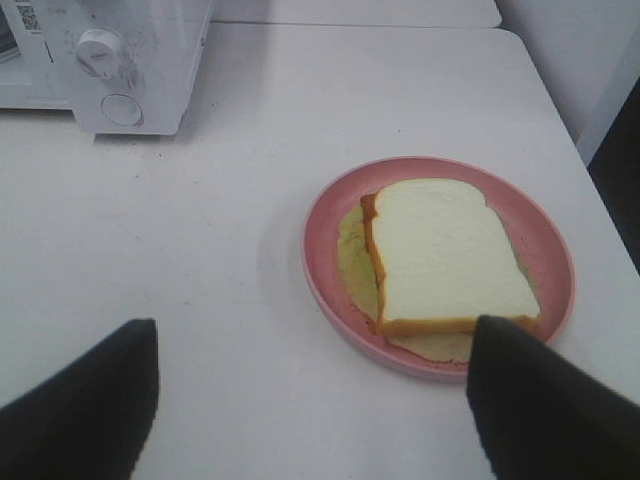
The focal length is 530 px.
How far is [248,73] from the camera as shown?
0.611m

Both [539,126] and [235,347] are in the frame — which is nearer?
[235,347]

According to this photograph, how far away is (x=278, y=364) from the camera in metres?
0.385

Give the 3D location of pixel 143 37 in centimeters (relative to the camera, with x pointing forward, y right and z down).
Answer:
(43.1, -14.5, -16.6)

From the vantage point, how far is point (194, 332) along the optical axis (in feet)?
1.309

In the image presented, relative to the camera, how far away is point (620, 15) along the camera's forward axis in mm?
501

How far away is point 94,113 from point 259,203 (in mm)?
176

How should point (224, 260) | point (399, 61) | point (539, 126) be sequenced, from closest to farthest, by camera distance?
point (224, 260) → point (539, 126) → point (399, 61)

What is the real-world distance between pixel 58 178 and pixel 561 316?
0.444 m

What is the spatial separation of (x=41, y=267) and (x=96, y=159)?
0.128 meters

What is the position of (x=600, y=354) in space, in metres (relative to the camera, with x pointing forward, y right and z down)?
(0.399, 0.204, 0.083)

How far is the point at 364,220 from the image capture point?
43.4cm

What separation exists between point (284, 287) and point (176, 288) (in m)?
0.085

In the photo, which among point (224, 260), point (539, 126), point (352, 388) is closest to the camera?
point (352, 388)

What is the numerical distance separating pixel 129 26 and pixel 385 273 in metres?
0.283

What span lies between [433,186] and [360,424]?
0.195 metres

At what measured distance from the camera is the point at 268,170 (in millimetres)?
510

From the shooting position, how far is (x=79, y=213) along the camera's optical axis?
0.468 metres

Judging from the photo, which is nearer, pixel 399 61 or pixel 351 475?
pixel 351 475

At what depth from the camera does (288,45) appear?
65.0 centimetres

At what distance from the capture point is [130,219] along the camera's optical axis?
46.6cm

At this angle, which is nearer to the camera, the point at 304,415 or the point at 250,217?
the point at 304,415

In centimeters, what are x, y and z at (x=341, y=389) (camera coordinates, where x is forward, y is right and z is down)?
(37.4, 1.5, 10.3)
